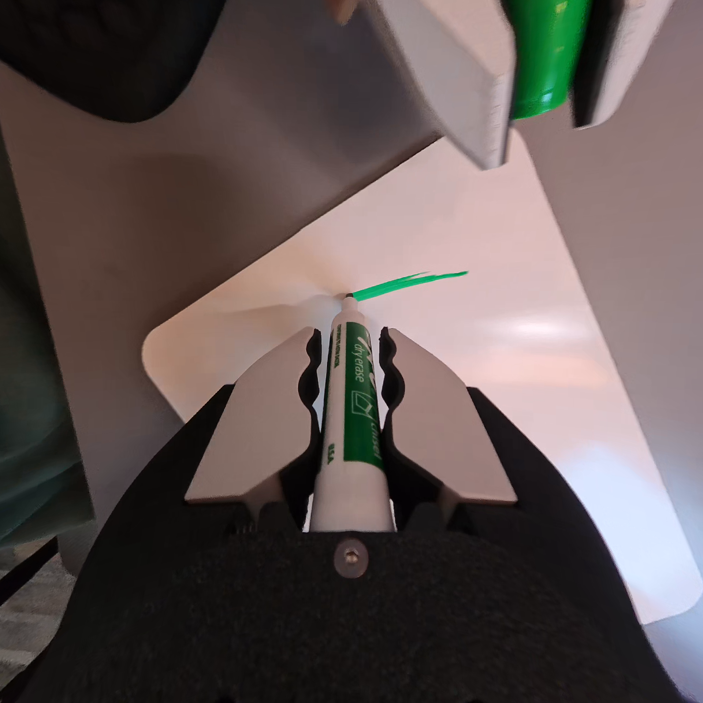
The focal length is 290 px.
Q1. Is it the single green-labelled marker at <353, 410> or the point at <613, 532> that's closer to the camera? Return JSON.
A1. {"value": "single green-labelled marker at <353, 410>"}

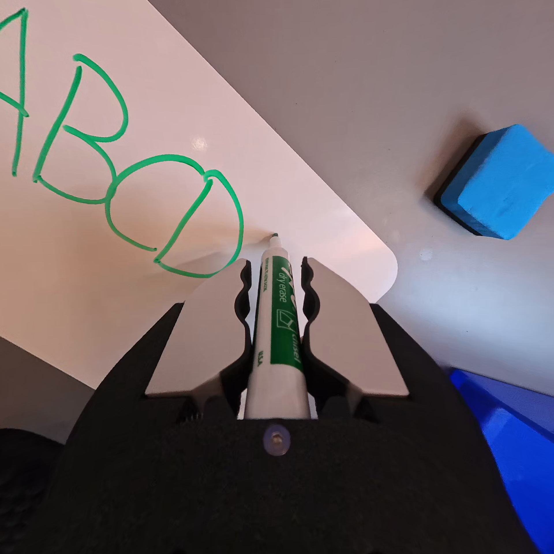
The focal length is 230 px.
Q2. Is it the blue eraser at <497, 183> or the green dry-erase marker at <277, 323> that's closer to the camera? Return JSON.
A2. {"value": "green dry-erase marker"}

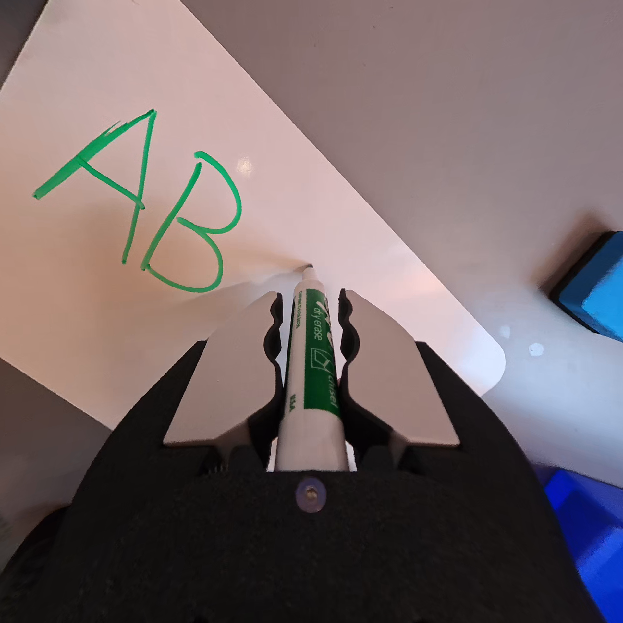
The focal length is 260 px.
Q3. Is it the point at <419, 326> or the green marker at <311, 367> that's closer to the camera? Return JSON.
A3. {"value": "green marker at <311, 367>"}

